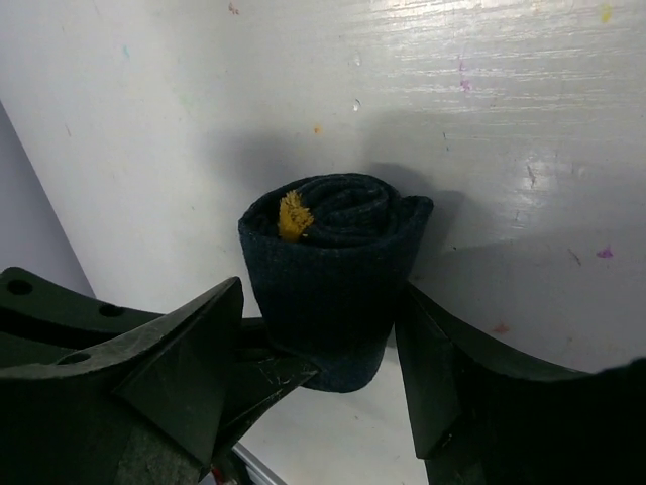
Judging by eye, point (261, 89) is 155mm from the camera.
The 3D distance between point (80, 57) and point (152, 445) comes to 281mm.
Measured point to point, point (420, 117) and point (577, 355) are 81mm apart.
Seen from the camera, point (552, 280) lies at a depth of 108mm.
The camera is separated from point (3, 99) by 473mm.
Looking through the camera, point (577, 355) is about 112mm away.
Point (552, 280) lies at a distance from point (261, 89) of about 122mm.
